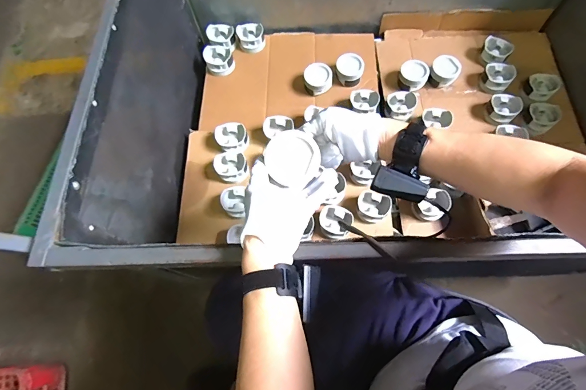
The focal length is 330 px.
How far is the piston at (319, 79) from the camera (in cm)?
89.0
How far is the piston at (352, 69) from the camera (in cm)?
90.0
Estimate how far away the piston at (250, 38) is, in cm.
95.8
